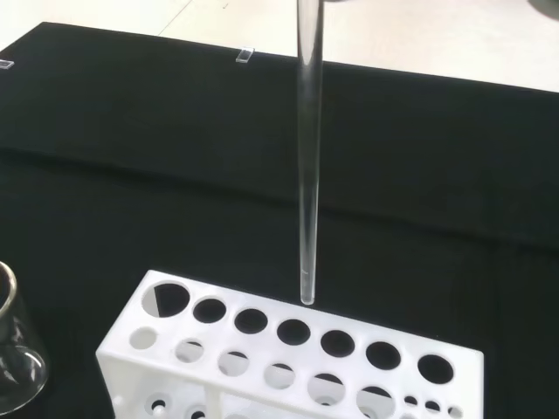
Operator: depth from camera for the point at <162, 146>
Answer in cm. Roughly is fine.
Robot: About 63 centimeters from the camera.
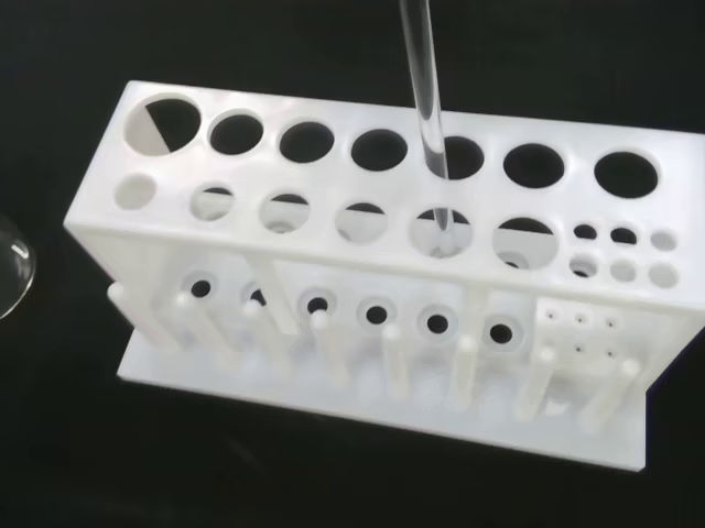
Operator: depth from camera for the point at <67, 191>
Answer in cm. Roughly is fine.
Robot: About 37 centimeters from the camera.
